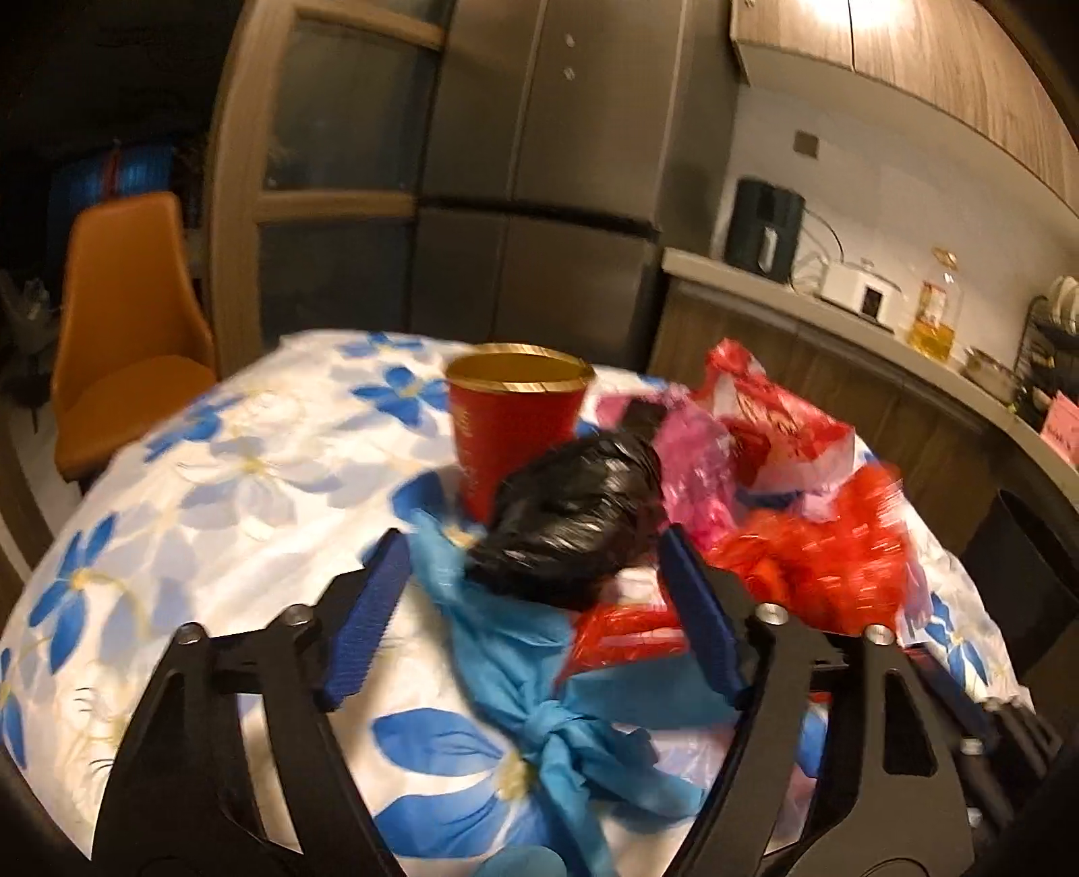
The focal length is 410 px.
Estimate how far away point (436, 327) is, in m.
1.14
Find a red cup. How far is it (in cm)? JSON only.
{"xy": [514, 397], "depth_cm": 17.6}
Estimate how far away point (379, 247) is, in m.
1.06
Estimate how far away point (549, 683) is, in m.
0.12
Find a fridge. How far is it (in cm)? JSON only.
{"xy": [578, 141], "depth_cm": 72.3}
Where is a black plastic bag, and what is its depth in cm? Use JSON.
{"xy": [578, 516], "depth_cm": 12.9}
